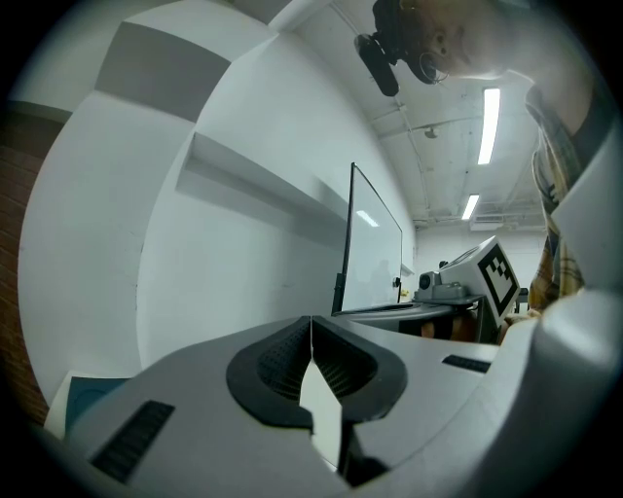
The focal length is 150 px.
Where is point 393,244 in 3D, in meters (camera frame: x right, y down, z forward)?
(0.711, -0.009, 1.175)

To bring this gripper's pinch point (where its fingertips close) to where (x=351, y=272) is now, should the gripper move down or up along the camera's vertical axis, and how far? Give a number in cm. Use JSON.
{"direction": "down", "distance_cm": 6.6}

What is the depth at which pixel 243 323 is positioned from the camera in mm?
551

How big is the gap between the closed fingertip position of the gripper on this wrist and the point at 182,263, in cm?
53.0

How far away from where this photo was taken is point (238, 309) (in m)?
0.541

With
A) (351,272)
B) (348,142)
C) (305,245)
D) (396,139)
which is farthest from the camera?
(396,139)

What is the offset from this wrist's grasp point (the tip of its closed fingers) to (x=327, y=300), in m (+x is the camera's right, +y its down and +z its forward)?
(0.100, 0.313, 0.838)

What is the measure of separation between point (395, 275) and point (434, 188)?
240.2 cm

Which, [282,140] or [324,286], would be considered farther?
[324,286]

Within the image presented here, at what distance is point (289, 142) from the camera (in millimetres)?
555

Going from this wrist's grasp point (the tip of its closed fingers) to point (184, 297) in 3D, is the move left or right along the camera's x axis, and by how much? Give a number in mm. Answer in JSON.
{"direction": "left", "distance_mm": 443}

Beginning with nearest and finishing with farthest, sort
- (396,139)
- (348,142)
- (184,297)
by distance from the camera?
1. (184,297)
2. (348,142)
3. (396,139)

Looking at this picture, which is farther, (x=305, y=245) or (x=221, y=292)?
(x=305, y=245)

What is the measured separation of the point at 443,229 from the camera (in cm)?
328.6

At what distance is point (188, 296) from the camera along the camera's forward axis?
40.8 cm

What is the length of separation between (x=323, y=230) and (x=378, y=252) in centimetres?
37.3

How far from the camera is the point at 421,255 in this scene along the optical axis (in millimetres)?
3572

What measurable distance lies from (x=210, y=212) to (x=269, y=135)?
0.367 metres

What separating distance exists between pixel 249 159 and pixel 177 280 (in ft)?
1.560

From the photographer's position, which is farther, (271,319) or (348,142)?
(348,142)

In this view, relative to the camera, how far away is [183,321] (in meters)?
0.384

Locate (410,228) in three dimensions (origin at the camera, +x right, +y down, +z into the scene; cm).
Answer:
(225.1, -40.1, 297.7)

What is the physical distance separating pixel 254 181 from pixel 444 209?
4079mm

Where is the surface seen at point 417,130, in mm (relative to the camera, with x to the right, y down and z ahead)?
(1368, -1493, 1369)

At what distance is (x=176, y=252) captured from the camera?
389 mm

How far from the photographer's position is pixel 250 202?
589 mm

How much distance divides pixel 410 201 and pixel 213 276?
12.169 ft
